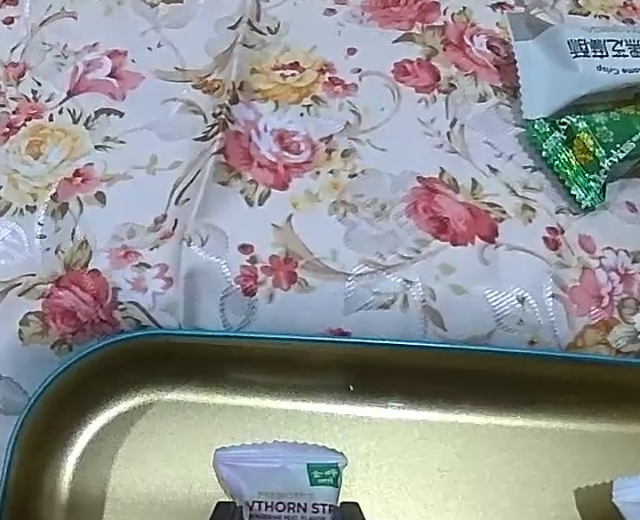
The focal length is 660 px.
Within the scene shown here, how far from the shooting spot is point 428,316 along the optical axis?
0.17 metres

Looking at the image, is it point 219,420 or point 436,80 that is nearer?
point 219,420

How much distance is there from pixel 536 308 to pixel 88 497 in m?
0.14

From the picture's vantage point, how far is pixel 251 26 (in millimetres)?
223

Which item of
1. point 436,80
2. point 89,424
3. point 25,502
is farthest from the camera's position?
point 436,80

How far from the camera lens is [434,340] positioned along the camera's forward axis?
177 mm

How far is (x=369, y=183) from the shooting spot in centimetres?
19.4

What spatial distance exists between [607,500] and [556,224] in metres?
0.09

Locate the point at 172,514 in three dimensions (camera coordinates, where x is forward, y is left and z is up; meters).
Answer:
(0.173, 0.042, -0.071)

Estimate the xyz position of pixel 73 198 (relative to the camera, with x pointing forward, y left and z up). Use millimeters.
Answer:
(186, 72, 20)

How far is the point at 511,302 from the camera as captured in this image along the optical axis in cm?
17.5

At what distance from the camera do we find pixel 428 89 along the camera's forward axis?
0.22m

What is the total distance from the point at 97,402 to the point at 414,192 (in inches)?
4.33

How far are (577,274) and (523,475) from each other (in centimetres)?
6.2

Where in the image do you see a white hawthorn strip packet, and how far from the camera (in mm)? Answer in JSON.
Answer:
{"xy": [280, 496], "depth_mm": 139}

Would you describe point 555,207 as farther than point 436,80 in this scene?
No

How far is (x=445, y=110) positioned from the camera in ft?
0.69

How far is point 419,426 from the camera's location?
0.19 meters
